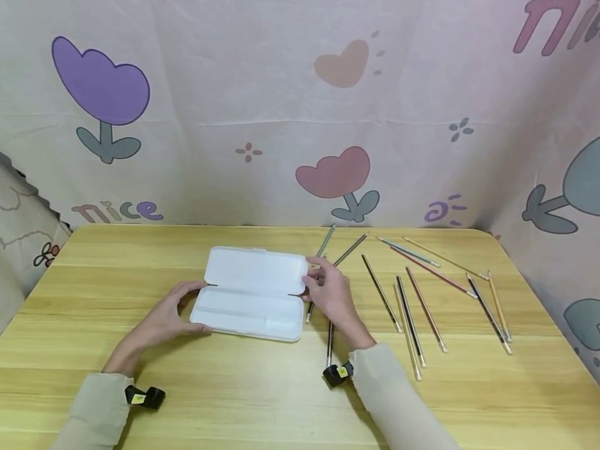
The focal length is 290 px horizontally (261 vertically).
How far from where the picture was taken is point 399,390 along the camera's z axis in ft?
1.298

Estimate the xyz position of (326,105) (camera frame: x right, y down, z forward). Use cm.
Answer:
(4.3, -22.0, 48.8)

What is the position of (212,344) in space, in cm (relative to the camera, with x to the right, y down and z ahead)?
(-15.1, 23.1, 49.0)

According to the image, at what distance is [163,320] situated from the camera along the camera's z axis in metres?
0.442

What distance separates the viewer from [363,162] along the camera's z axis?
0.586 metres

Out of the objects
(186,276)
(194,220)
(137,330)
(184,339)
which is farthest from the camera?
(194,220)

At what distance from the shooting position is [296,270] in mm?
580

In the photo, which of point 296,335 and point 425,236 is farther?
point 425,236

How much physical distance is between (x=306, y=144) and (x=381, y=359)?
0.404 meters

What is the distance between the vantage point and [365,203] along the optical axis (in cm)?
68.1

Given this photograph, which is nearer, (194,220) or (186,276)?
(186,276)

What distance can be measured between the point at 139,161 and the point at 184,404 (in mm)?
473

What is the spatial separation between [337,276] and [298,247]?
0.556ft

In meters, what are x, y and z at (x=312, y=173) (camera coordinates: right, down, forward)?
(0.025, -0.117, 0.592)

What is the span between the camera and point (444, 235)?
0.722 metres

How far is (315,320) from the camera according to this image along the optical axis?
0.540m

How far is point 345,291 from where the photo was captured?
503mm

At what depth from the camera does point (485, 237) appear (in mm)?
725

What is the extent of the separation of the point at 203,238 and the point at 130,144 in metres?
0.270

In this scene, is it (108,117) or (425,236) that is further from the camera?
(425,236)

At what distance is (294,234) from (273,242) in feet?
0.199

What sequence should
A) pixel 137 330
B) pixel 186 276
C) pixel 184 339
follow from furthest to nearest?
pixel 186 276
pixel 184 339
pixel 137 330

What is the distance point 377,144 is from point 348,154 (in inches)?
2.15
